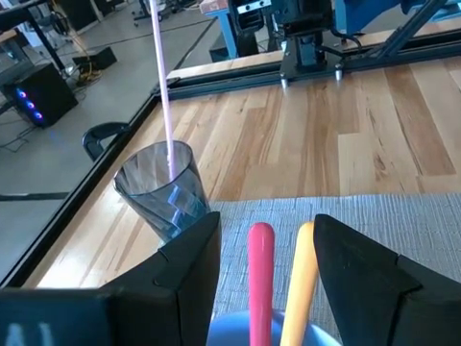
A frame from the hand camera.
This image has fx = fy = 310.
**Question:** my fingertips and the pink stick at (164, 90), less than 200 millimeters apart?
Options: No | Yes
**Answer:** No

